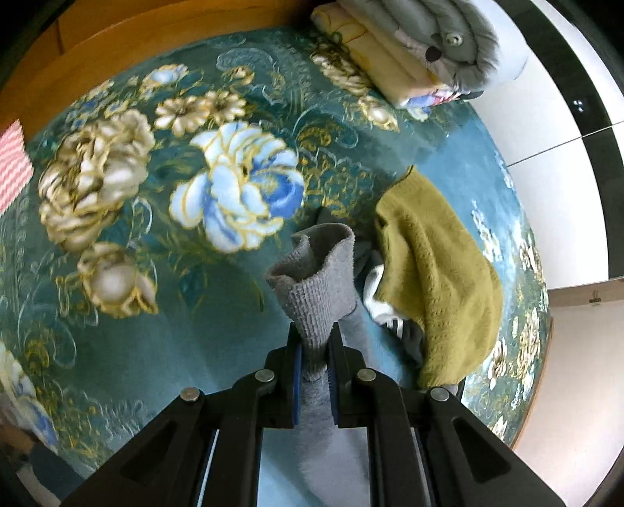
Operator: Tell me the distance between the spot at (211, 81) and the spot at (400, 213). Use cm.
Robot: approx 39.4 centimetres
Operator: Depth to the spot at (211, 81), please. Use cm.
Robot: Looks like 29.5 centimetres.
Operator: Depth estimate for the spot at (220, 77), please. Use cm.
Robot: It's 30.3 centimetres away.
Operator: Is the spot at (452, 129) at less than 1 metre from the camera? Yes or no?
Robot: yes
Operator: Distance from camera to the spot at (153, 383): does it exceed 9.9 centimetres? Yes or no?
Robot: yes
